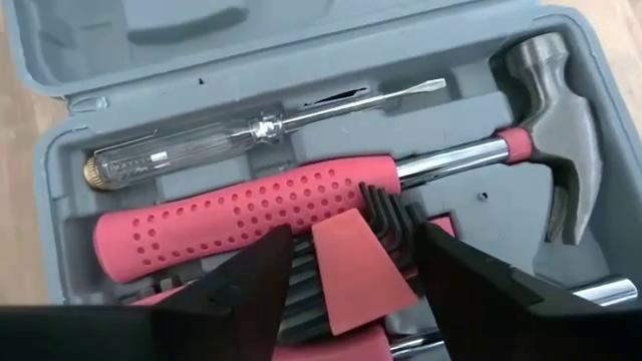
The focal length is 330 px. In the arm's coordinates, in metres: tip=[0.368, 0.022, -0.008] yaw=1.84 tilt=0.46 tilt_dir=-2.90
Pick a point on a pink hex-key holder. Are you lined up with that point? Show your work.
Pink hex-key holder: at (357, 263)
Where the gripper would land: (353, 237)
Gap right in the picture ~ 0.000 m
Gap up in the picture ~ -0.007 m
Picture right, in the arm's axes = (cos(yaw), sin(yaw)) = (cos(1.84), sin(1.84)) = (-0.266, 0.964)
Picture up, in the arm's axes = (-sin(yaw), cos(yaw)) = (-0.964, -0.266)
Move = gap right * picture right + gap up * picture up = 0.000 * (-0.266, 0.964) + (-0.007) * (-0.964, -0.266) = (0.007, 0.002) m
Goal = tip + move = (0.368, 0.022) + (0.007, 0.002) = (0.375, 0.024) m
Length of the move = sqrt(0.007**2 + 0.002**2) = 0.007 m
Lined up (within 0.02 m)? 0.007 < 0.02, so yes
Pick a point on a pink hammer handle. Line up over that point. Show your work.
Pink hammer handle: at (241, 217)
Where the gripper would land: (353, 237)
Gap right in the picture ~ -0.036 m
Gap up in the picture ~ 0.007 m
Picture right, in the arm's axes = (cos(yaw), sin(yaw)) = (cos(1.84), sin(1.84)) = (-0.266, 0.964)
Picture up, in the arm's axes = (-sin(yaw), cos(yaw)) = (-0.964, -0.266)
Move = gap right * picture right + gap up * picture up = -0.036 * (-0.266, 0.964) + 0.007 * (-0.964, -0.266) = (0.003, -0.037) m
Goal = tip + move = (0.368, 0.022) + (0.003, -0.037) = (0.371, -0.015) m
Length of the move = sqrt(0.003**2 + (-0.037)**2) = 0.037 m
Already lined up (within 0.02 m)? 0.037 >= 0.02, so no
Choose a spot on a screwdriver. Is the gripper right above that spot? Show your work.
Screwdriver: at (260, 126)
Where the gripper would land: (353, 237)
Gap right in the picture ~ -0.031 m
Gap up in the picture ~ 0.037 m
Picture right, in the arm's axes = (cos(yaw), sin(yaw)) = (cos(1.84), sin(1.84)) = (-0.266, 0.964)
Picture up, in the arm's axes = (-sin(yaw), cos(yaw)) = (-0.964, -0.266)
Move = gap right * picture right + gap up * picture up = -0.031 * (-0.266, 0.964) + 0.037 * (-0.964, -0.266) = (-0.027, -0.040) m
Goal = tip + move = (0.368, 0.022) + (-0.027, -0.040) = (0.341, -0.018) m
Length of the move = sqrt((-0.027)**2 + (-0.040)**2) = 0.048 m
Lined up (within 0.02 m)? 0.048 >= 0.02, so no
